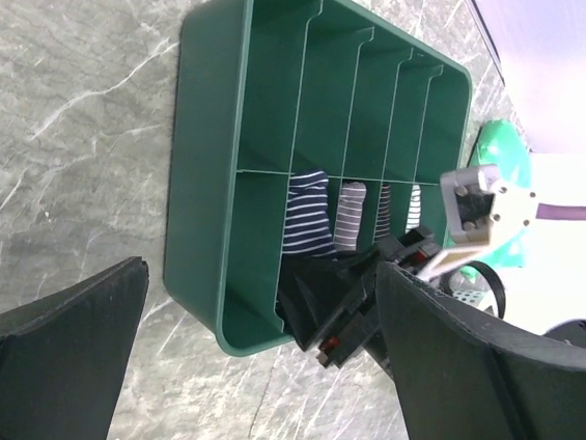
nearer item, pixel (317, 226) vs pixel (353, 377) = Pixel (317, 226)
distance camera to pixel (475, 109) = 26 in
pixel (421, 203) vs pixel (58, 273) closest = Pixel (58, 273)
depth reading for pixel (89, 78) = 9 in
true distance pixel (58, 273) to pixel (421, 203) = 14 in
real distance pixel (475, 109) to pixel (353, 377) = 18 in
